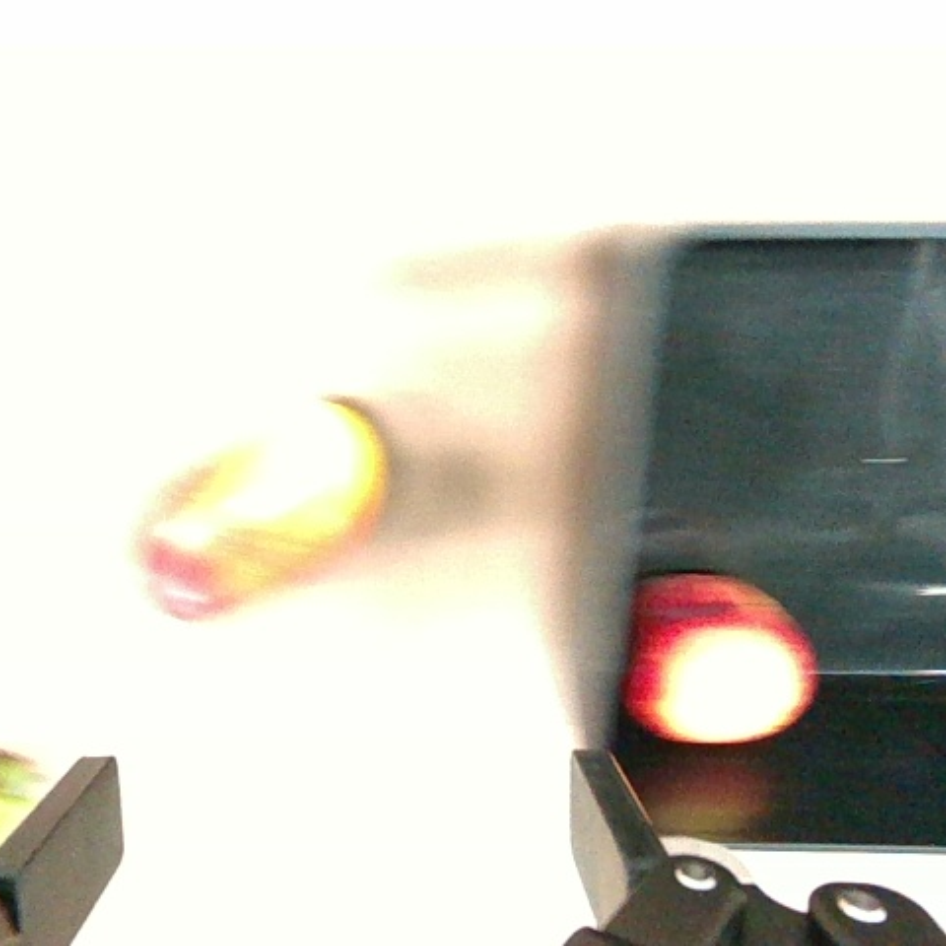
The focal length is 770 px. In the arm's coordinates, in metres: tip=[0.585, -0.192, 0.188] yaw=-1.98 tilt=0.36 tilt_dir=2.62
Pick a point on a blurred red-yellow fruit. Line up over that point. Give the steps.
Blurred red-yellow fruit: pixel (265, 509)
Spot straight below the gripper: (391, 433)
Gap right in the picture: about -0.048 m
Gap up in the picture: about -0.012 m
Picture right, in the arm's axes = (cos(yaw), sin(yaw)) = (cos(-1.98), sin(-1.98)) = (-0.398, -0.917)
Picture up, in the arm's axes = (-sin(yaw), cos(yaw)) = (0.917, -0.398)
Move = gap right * picture right + gap up * picture up = -0.048 * (-0.398, -0.917) + (-0.012) * (0.917, -0.398) = (0.008, 0.049) m
Target = tip + move = (0.585, -0.192) + (0.008, 0.049) = (0.593, -0.143) m
Length of the move = sqrt(0.008^2 + 0.049^2) = 0.050 m
Lined up to begin with (within 0.02 m)? 0.050 >= 0.02, so no
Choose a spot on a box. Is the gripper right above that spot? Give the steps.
Box: pixel (864, 395)
Spot straight below the gripper: (391, 433)
Gap right in the picture: about 0.203 m
Gap up in the picture: about 0.018 m
Picture right, in the arm's axes = (cos(yaw), sin(yaw)) = (cos(-1.98), sin(-1.98)) = (-0.398, -0.917)
Picture up, in the arm's axes = (-sin(yaw), cos(yaw)) = (0.917, -0.398)
Move = gap right * picture right + gap up * picture up = 0.203 * (-0.398, -0.917) + 0.018 * (0.917, -0.398) = (-0.064, -0.193) m
Target = tip + move = (0.585, -0.192) + (-0.064, -0.193) = (0.521, -0.385) m
Length of the move = sqrt((-0.064)^2 + (-0.193)^2) = 0.203 m
Lined up (within 0.02 m)? 0.203 >= 0.02, so no
